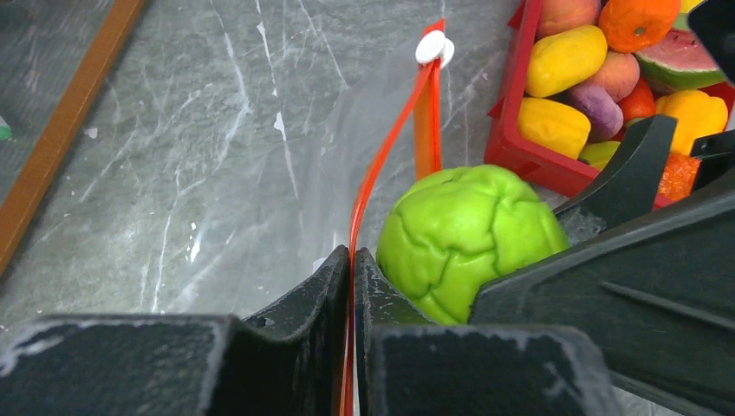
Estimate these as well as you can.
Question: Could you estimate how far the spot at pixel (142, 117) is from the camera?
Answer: I'd estimate 37 centimetres.

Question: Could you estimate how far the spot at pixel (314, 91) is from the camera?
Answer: I'd estimate 42 centimetres.

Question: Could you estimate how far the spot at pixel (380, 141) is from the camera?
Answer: I'd estimate 41 centimetres.

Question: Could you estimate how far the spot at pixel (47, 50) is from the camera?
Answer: I'd estimate 37 centimetres.

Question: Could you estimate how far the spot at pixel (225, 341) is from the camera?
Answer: I'd estimate 3 centimetres.

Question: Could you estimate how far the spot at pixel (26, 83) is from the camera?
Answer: I'd estimate 35 centimetres.

